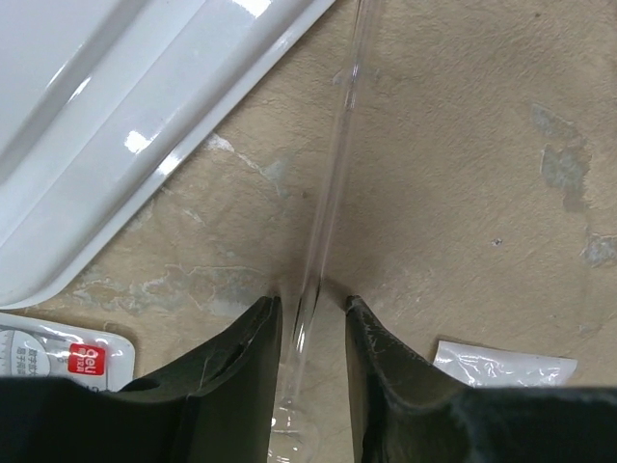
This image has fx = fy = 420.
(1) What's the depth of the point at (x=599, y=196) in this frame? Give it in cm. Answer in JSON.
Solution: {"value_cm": 13.1}
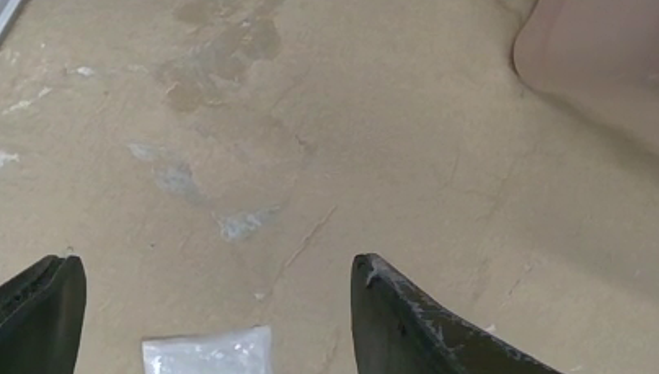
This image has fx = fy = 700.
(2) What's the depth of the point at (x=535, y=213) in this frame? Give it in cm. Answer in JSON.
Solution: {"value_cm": 36.0}
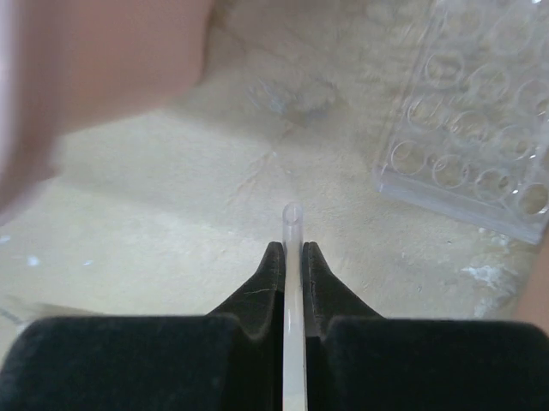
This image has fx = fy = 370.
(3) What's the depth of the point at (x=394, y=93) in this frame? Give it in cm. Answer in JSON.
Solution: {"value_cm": 18.0}
